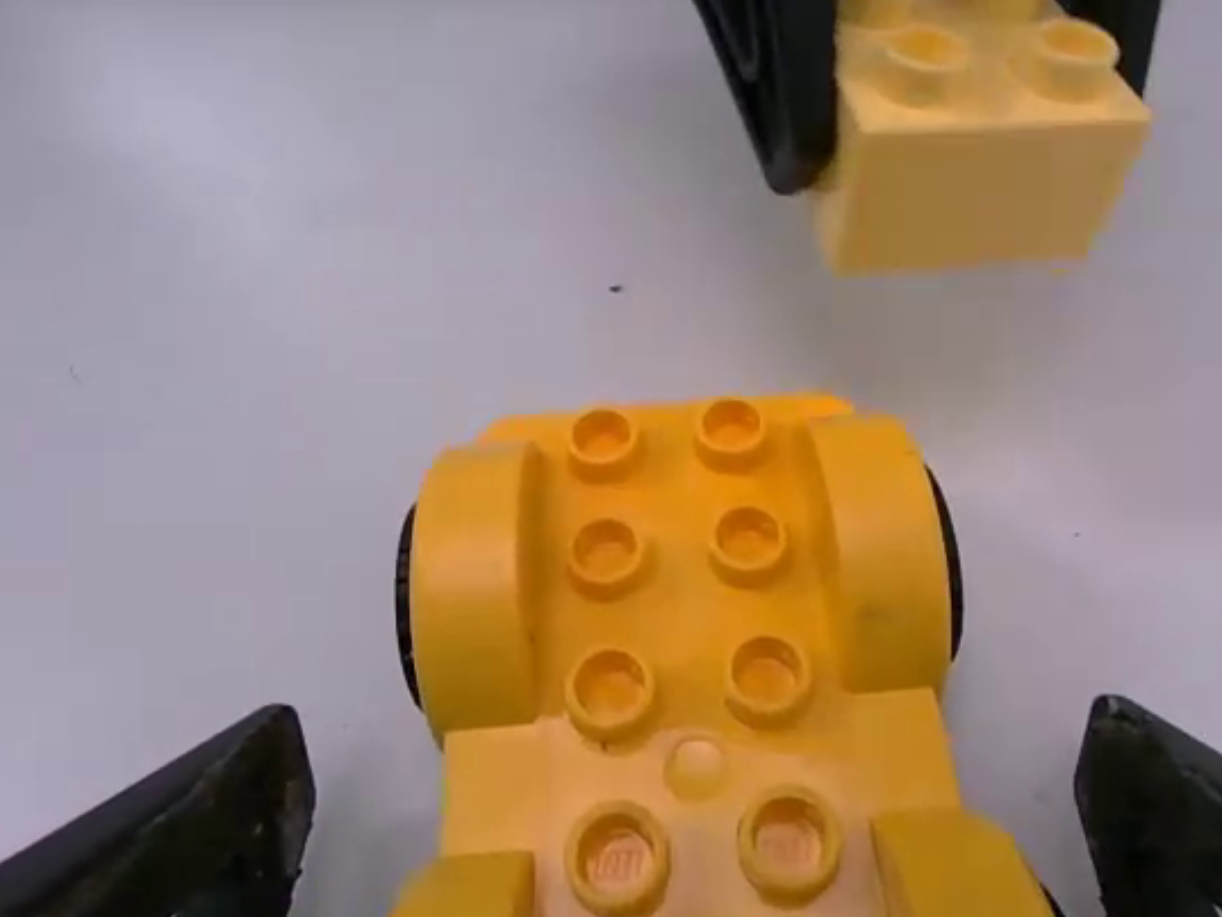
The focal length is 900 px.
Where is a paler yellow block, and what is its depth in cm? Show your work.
Position in the image: (993, 128)
Opposite edges: (841, 114), (1144, 102)
Apparent size = √((1144 - 841)² + (114 - 102)²) = 303 px
Physical size ≈ 3.3 cm
Depth = focal length × physical size / apparent size = 900 × 3.3 / 303 = 9.8 cm
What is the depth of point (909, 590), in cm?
9.2
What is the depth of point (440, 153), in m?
0.19
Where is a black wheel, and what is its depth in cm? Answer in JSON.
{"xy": [406, 544], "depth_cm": 9.9}
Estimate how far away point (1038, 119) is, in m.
0.09
